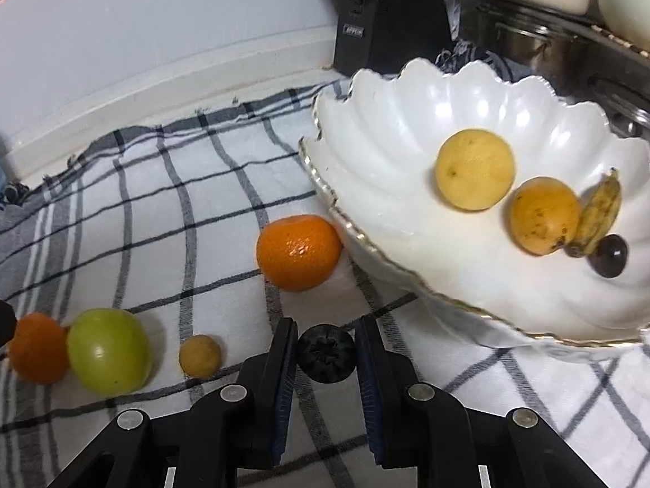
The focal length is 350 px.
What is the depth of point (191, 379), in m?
0.165
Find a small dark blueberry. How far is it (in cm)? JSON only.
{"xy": [326, 353], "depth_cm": 11.3}
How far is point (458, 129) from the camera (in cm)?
28.8
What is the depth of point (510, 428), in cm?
6.2
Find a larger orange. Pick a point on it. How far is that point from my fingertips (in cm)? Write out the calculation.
Where the fingertips would meet: pixel (327, 331), depth ≈ 12.9 cm
Larger orange: pixel (299, 252), depth ≈ 18.1 cm
Ahead = object depth - fingertip depth = 18.1 - 12.9 = 5.2 cm
Right of the fingertips ≈ -1.4 cm
Down from the fingertips ≈ -2.8 cm
Straight-line distance = √(ahead² + right² + down²) = √(5.2² + (-1.4)² + (-2.8)²) = 6.1 cm
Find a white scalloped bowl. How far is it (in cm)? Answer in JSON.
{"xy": [376, 142], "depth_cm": 26.4}
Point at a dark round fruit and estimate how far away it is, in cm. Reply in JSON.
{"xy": [610, 256], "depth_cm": 16.7}
